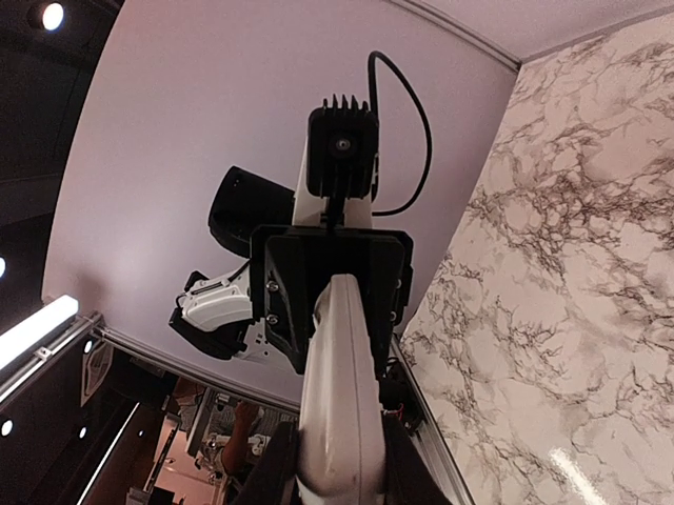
Operator: From where the camera stands, is the point at column 411, row 146 or the point at column 603, row 424 closer?
A: the point at column 603, row 424
B: the point at column 411, row 146
Robot: A: the point at column 603, row 424
Operator: Which sits further from the lens, the point at column 420, row 465 or the point at column 434, row 311?
A: the point at column 434, row 311
B: the point at column 420, row 465
Robot: A: the point at column 434, row 311
Operator: What depth does the camera see the point at column 279, row 86 at?
A: 73.3 centimetres
B: 49.1 centimetres
C: 32.8 centimetres
Robot: A: 73.3 centimetres
